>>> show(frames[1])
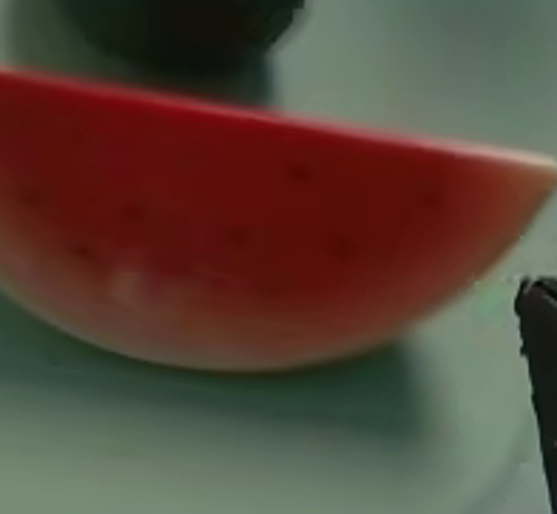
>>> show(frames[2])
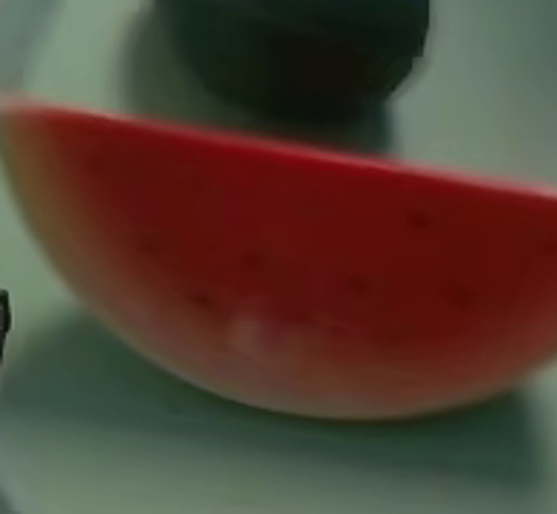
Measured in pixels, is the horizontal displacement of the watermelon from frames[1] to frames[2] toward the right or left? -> right
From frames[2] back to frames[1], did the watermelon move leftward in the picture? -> yes
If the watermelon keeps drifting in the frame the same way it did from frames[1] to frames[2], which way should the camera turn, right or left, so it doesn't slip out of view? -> right
